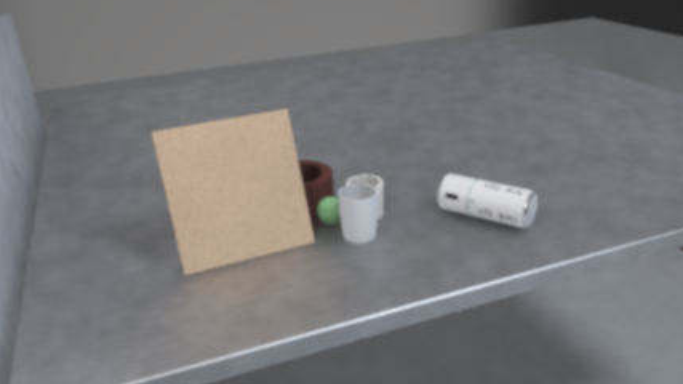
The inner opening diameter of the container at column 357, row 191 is 5 cm.
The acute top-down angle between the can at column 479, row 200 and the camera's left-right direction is 34 deg.
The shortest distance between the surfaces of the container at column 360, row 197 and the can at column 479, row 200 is 10 cm.
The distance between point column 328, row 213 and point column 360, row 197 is 5 cm.
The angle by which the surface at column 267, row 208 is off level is 67 deg.
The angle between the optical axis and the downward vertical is 64 deg.
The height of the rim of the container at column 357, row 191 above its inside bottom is 6 cm.
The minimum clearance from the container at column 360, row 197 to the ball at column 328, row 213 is 1 cm.
